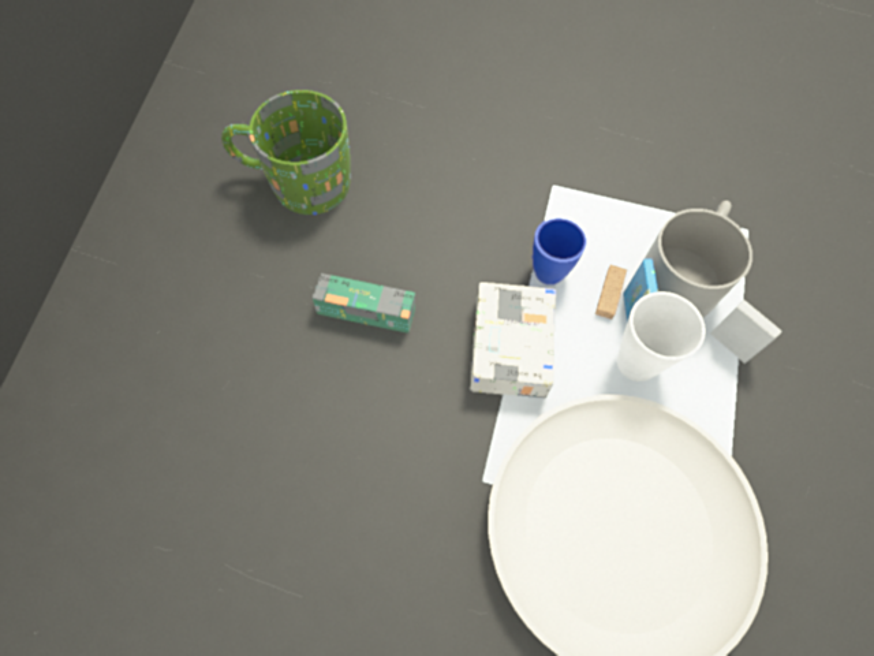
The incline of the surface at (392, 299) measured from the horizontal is 0 deg.
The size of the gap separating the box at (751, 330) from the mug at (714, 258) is 14 mm.
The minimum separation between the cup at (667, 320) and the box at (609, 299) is 26 mm.
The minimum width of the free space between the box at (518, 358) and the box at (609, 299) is 45 mm.
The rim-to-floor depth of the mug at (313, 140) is 85 mm.
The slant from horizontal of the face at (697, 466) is 29 deg.
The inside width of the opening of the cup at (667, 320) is 58 mm.
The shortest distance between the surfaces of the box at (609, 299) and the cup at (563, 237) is 35 mm.
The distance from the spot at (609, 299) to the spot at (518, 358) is 123 mm.
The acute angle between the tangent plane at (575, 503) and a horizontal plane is 0 deg.
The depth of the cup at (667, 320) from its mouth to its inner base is 79 mm.
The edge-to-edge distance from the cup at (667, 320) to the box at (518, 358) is 60 mm.
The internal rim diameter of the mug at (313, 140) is 86 mm.
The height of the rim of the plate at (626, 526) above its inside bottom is 23 mm.
